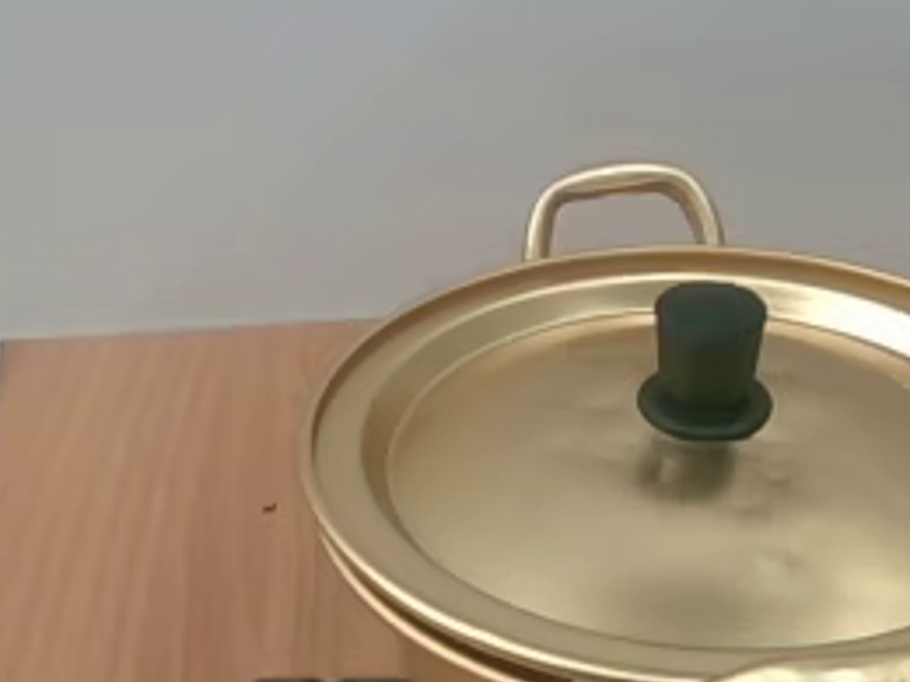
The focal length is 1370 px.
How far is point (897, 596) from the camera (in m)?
0.24
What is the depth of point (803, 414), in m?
0.29
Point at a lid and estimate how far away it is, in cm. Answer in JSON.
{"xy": [638, 466], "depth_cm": 27.2}
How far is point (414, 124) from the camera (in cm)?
46.6
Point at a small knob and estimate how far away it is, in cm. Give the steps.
Pixel: (708, 396)
Opposite edges: (705, 281), (705, 442)
Span in pixels = 442 − 281 = 161 px
Real span ≈ 3.3 cm
Depth = focal length × real span ÷ span in pixels = 1370 × 3.3 ÷ 161 = 28.1 cm
